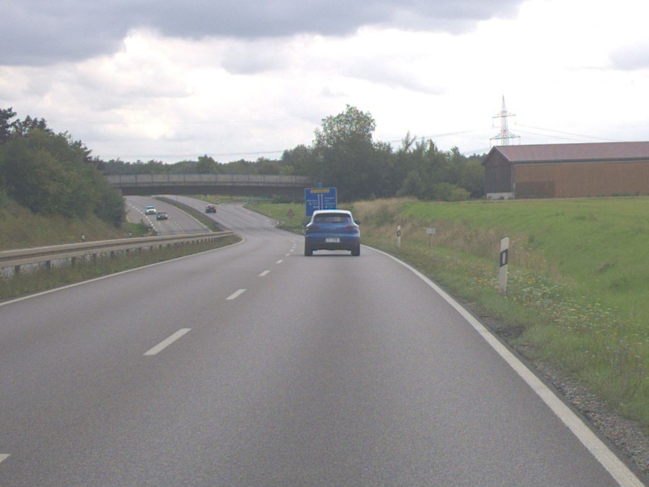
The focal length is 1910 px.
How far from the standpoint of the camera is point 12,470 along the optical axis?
11.1m

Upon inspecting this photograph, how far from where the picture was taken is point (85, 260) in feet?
145

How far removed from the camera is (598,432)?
12.7 meters

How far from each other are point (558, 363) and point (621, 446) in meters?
6.76

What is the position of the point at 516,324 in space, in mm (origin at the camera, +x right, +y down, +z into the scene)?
(2449, 1024, 24263)

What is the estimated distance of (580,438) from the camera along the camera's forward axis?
1229cm

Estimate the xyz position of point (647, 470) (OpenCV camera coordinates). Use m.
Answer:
(1.85, 1.29, 10.87)

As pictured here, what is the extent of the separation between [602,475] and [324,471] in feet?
5.23

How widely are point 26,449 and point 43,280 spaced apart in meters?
24.8

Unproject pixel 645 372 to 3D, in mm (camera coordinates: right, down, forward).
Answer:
(2785, 1109, 16422)

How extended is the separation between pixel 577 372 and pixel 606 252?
33.7 metres

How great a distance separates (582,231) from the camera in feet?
206

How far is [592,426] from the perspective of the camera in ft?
42.7

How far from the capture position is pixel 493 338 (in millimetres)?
21266

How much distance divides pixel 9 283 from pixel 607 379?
18.9 meters

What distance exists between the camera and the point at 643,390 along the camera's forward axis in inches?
571

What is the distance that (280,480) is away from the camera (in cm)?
1064
